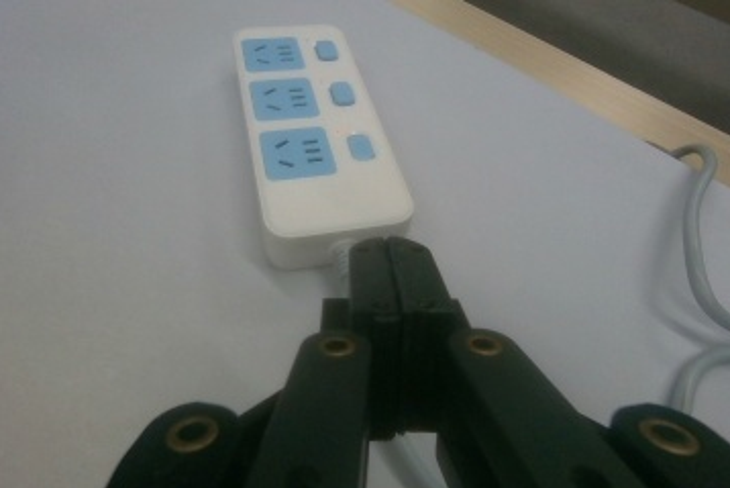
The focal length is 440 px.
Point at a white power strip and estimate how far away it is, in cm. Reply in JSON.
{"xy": [323, 143], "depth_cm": 22.5}
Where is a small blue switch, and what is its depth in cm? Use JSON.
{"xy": [343, 96], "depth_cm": 24.7}
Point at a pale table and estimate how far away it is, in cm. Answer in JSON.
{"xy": [68, 307], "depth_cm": 19.6}
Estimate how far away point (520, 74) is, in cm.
33.1
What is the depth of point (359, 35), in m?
0.339
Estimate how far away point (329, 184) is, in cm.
21.1
